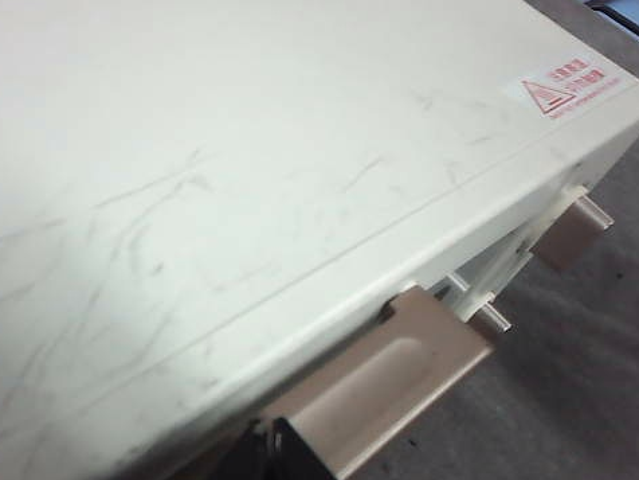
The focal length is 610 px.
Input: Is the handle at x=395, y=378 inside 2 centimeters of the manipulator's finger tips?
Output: no
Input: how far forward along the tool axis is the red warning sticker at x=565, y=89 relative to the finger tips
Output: about 12.1 centimeters
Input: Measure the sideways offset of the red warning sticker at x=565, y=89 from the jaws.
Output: right 10.2 centimeters
